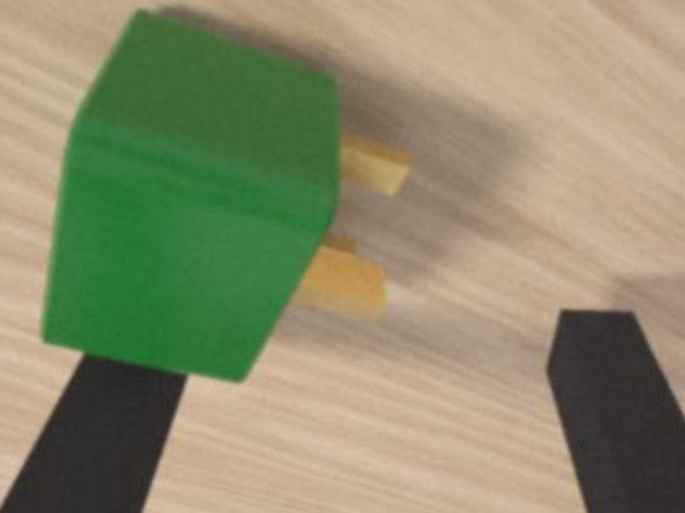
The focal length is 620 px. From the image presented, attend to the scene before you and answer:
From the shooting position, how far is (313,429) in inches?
7.04

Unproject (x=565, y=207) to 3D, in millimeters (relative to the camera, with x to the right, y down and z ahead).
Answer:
(43, -9, 118)

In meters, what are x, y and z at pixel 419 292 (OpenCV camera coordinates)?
(0.017, 0.008, 0.136)

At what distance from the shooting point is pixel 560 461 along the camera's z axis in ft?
0.638

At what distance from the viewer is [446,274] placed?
132 mm

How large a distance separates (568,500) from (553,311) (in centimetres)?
10.6

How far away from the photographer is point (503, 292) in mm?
136

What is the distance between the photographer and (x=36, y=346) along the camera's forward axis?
0.149 m

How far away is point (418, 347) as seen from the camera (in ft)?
0.495

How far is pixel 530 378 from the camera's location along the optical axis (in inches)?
6.34

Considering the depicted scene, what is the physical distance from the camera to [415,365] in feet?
0.513
